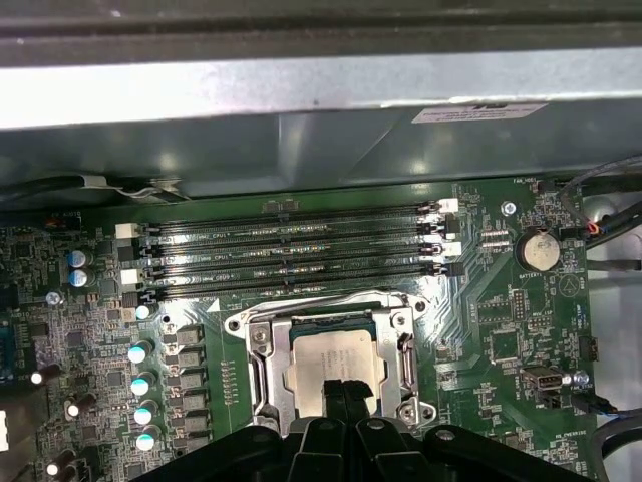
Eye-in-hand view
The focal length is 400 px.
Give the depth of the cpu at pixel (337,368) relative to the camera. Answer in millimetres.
192 millimetres
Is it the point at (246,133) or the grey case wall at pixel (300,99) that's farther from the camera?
The point at (246,133)
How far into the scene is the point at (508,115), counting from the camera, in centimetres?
9.9 centimetres
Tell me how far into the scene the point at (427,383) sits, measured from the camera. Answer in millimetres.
205 millimetres
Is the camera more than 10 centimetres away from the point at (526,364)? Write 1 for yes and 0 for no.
1
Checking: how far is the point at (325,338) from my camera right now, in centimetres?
19.2 centimetres
